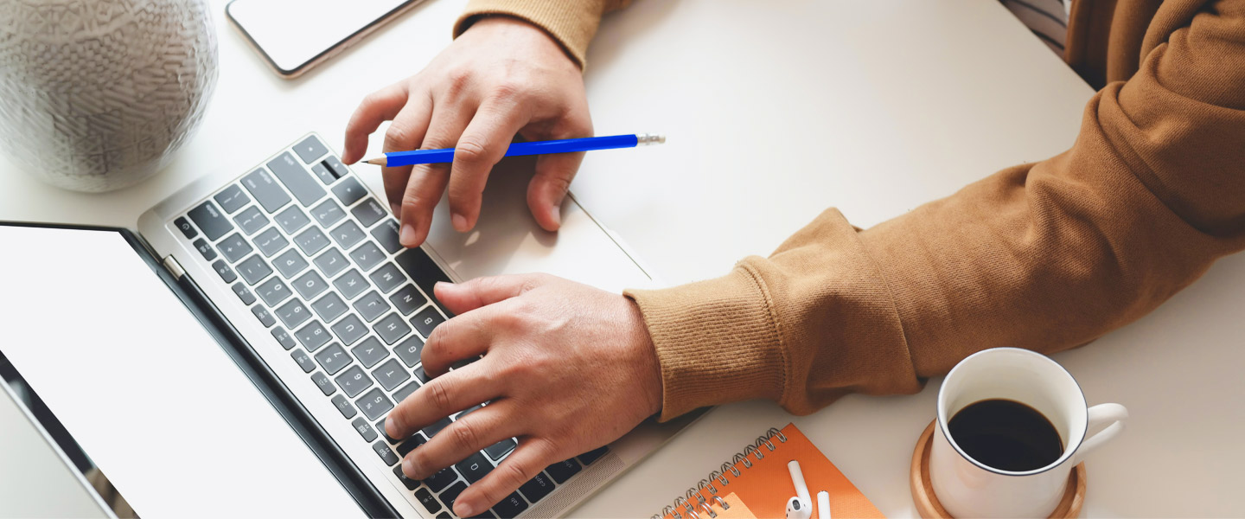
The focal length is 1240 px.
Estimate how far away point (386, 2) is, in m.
0.777
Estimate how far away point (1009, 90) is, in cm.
74.2
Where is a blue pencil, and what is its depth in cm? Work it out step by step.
Pixel: (526, 148)
Opposite edges: (364, 161), (665, 138)
Size in the image = sqrt((665 - 364)**2 + (161 - 138)**2) = 302 px
Real size ~ 17.0 cm
Depth = focal length * real size / size in the image = 1240 * 17.0 / 302 = 69.8 cm
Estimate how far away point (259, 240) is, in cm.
67.5
